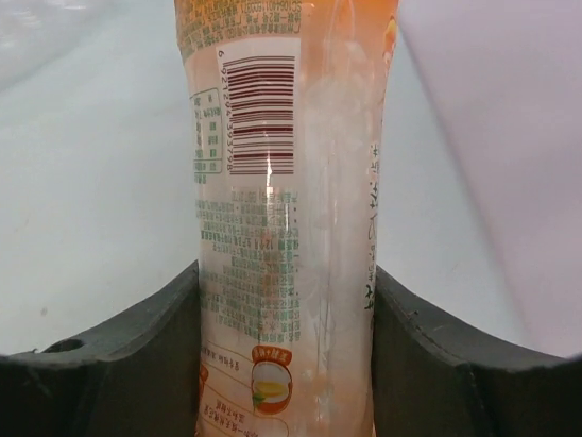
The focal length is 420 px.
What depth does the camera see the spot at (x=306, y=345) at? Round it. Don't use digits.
four inches
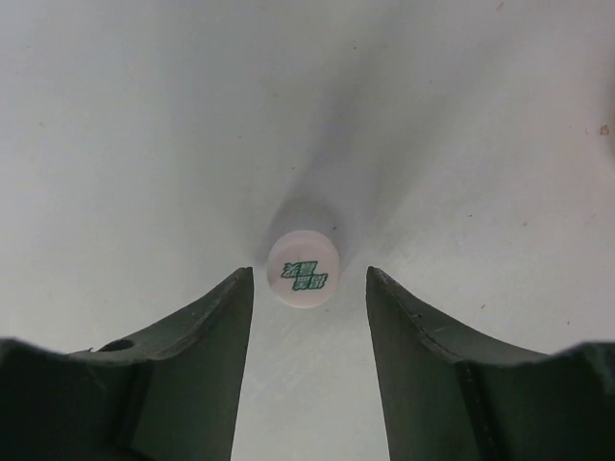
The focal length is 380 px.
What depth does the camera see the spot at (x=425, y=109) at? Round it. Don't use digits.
six inches
